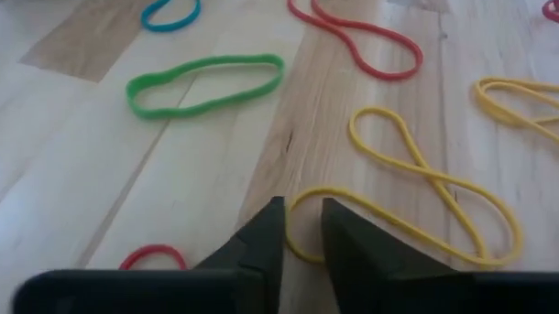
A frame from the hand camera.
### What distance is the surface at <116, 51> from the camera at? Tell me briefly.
14.5 cm or so.

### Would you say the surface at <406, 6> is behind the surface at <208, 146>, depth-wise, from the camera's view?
yes

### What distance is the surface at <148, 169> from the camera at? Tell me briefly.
I'd say 11.4 cm.

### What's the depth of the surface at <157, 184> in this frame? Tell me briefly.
11.1 cm from the camera.

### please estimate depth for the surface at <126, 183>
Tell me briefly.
Roughly 11.0 cm.

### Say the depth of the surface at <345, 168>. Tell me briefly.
That's 12.1 cm.

